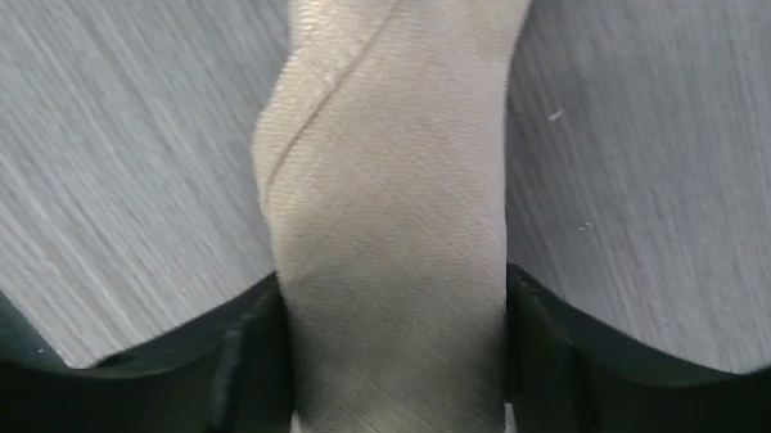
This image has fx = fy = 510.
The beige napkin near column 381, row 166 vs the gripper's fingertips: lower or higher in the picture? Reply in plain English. In the picture, the beige napkin near column 381, row 166 appears higher than the gripper's fingertips.
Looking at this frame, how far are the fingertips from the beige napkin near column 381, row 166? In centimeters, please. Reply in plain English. The Euclidean distance from the gripper fingertips to the beige napkin near column 381, row 166 is 5.5 cm.
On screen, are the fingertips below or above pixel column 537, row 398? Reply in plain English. In the camera image, the fingertips are above pixel column 537, row 398.
